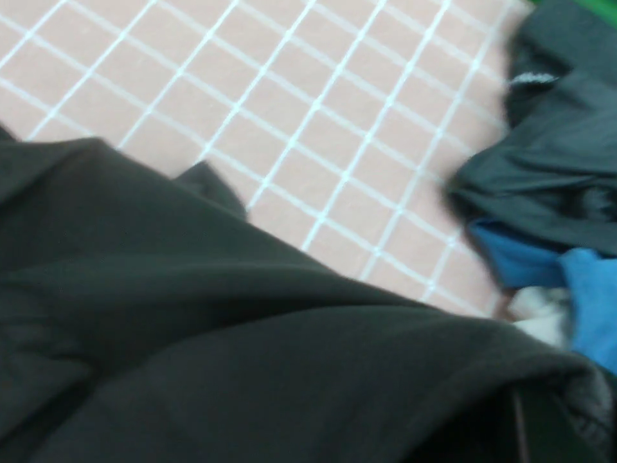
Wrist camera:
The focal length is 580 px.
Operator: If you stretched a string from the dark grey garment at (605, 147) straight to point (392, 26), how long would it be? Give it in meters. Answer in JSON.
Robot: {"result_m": 0.197}
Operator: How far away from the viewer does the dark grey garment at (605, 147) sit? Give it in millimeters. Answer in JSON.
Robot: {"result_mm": 425}
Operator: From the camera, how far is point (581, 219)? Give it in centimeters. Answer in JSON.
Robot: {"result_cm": 41.1}
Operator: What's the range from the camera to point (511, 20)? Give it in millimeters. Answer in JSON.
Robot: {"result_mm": 531}
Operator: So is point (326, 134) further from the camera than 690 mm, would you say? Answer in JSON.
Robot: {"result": false}
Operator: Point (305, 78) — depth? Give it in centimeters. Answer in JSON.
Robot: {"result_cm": 45.5}
